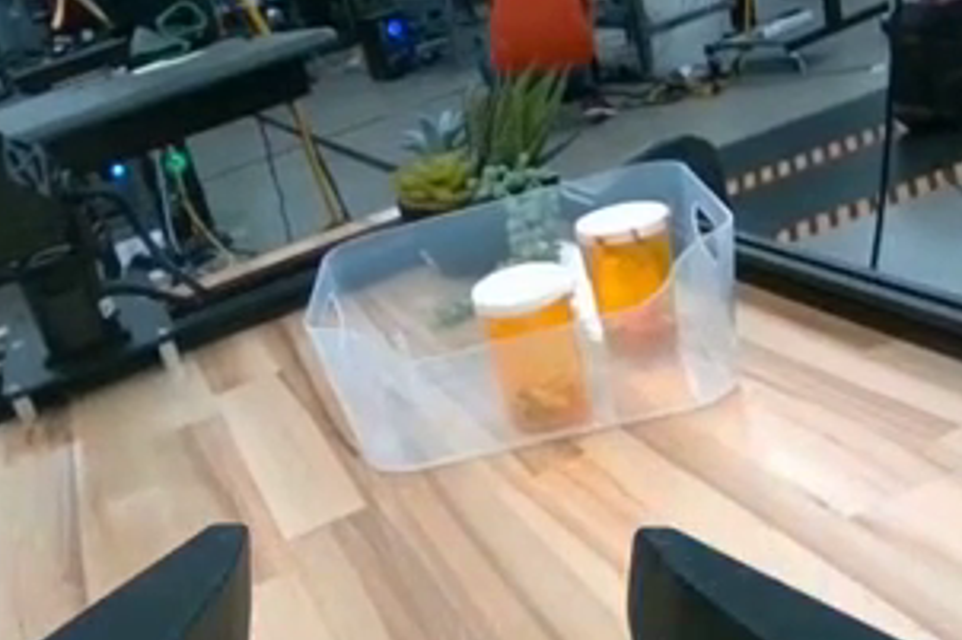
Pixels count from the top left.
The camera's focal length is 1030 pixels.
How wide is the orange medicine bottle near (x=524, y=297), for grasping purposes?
4.0 cm
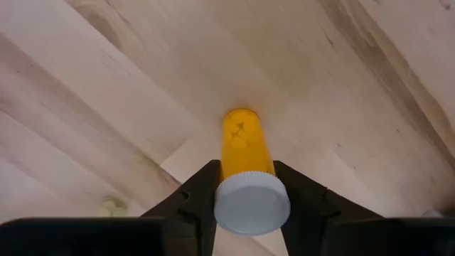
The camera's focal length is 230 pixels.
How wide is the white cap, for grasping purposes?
2.3 cm
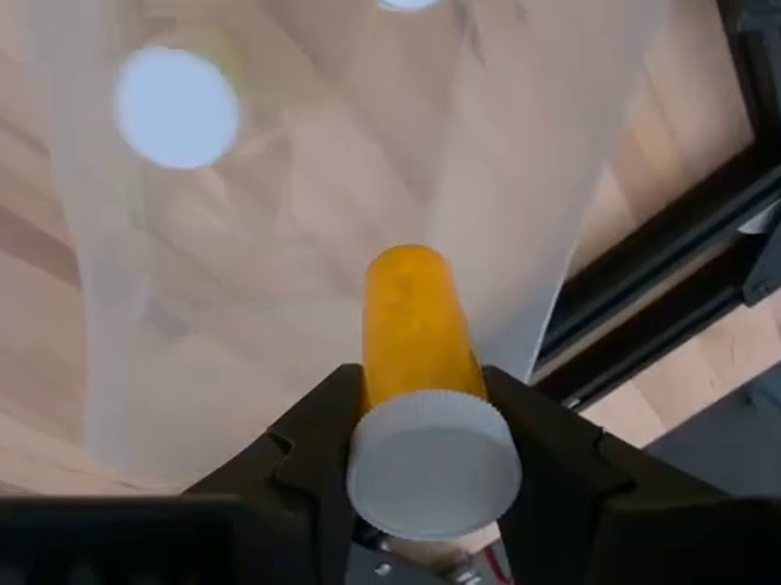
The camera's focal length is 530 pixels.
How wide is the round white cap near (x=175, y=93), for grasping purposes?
2.8 cm
